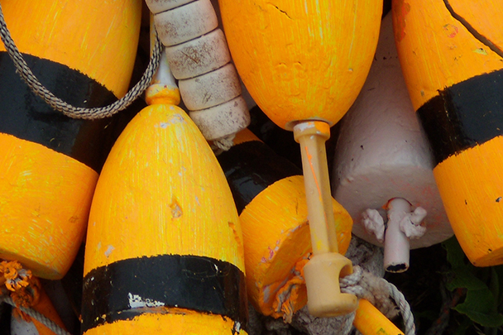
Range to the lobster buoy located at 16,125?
865 millimeters
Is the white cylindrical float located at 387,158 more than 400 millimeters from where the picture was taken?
Yes
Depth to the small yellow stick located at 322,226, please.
836 millimeters
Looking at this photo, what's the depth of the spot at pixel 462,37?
886 millimeters
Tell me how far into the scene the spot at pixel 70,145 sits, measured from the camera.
876 millimeters
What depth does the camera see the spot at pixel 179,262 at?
808 millimeters
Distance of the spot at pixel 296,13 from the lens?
859 millimeters
